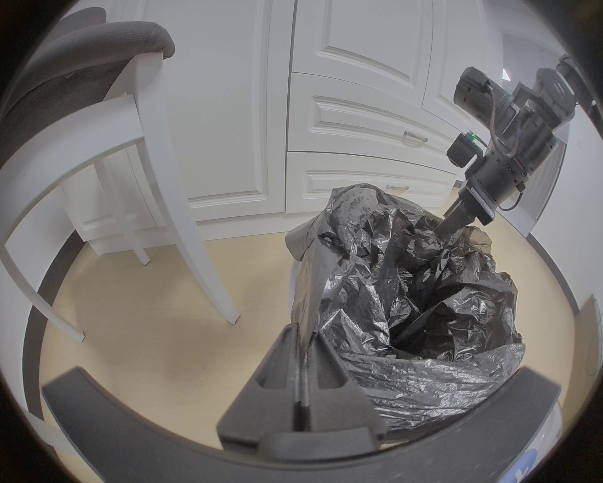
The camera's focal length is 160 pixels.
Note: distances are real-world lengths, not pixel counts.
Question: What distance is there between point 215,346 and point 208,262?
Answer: 20.5 cm

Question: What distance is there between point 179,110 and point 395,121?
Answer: 53.8 cm

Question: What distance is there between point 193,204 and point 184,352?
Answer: 36.4 cm

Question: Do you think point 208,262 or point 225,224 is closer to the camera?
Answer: point 208,262

